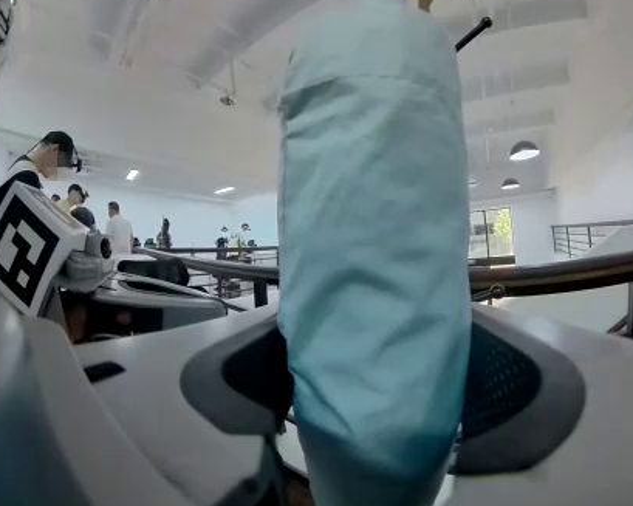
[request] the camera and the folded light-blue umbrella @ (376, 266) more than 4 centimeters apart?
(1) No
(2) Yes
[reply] 2
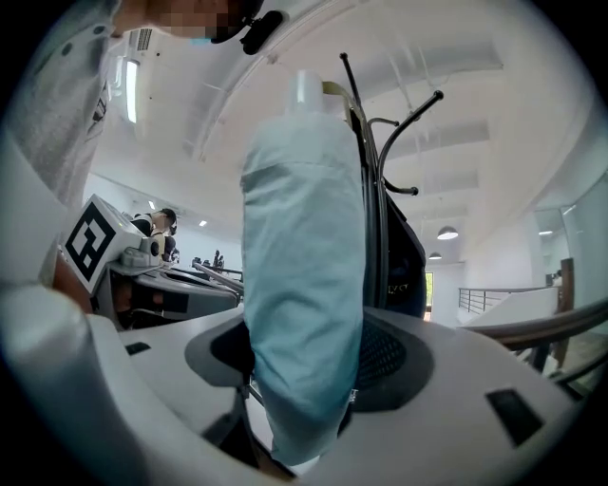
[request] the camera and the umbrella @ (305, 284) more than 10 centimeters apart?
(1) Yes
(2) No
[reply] 2
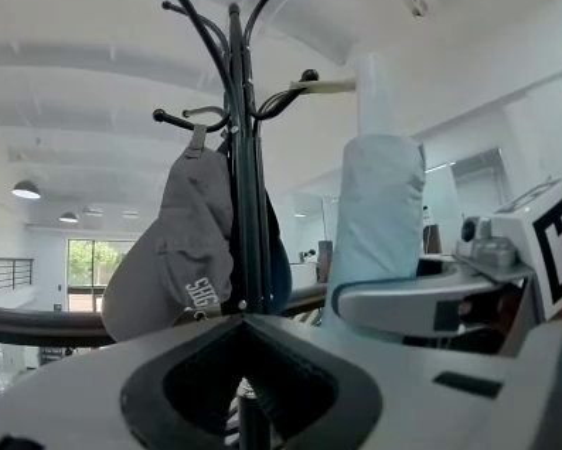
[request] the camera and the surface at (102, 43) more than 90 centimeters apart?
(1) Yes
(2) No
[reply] 1
